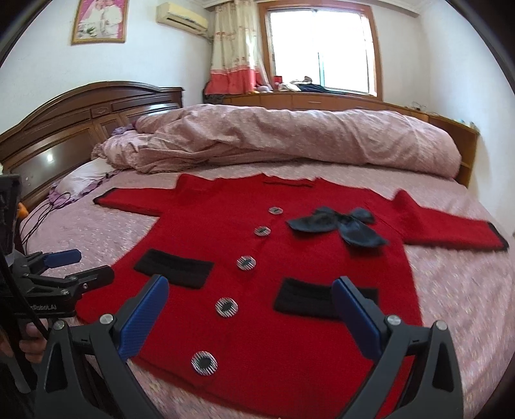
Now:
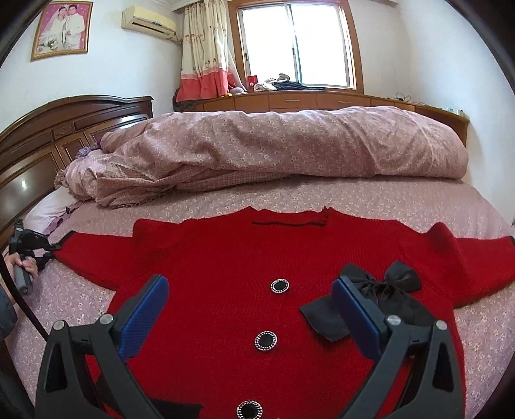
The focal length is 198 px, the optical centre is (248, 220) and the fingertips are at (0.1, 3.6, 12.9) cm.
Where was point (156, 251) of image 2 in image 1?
[195, 192]
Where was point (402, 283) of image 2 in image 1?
[360, 217]
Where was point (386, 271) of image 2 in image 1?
[349, 211]
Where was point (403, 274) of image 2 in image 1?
[362, 214]
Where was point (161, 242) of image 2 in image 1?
[198, 187]
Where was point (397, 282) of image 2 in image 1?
[356, 216]
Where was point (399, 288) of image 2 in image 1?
[356, 219]
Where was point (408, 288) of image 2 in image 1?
[364, 220]
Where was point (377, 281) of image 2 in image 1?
[340, 214]
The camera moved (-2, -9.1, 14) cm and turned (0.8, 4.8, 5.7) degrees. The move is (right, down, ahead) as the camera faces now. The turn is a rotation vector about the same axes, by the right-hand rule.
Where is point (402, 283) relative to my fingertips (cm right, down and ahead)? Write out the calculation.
Match in image 1: (360, 217)
Lens distortion: too large to triangulate
Depth by eye: about 17.1 cm
Right of the camera: about 18.0 cm
Down from the camera: about 7.3 cm
Offset = (right, down, depth) - fingertips = (18.0, 7.3, 17.1) - (0.1, 3.6, 12.9) = (17.9, 3.7, 4.2) cm
Between the fingers? no
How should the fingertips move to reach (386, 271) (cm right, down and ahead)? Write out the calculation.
Match in image 1: (349, 211)
Lens distortion: too large to triangulate
Depth by eye: about 19.7 cm
Right of the camera: about 17.1 cm
Down from the camera: about 6.3 cm
Offset = (right, down, depth) - fingertips = (17.1, 6.3, 19.7) - (0.1, 3.6, 12.9) = (17.0, 2.7, 6.8) cm
Between the fingers? no
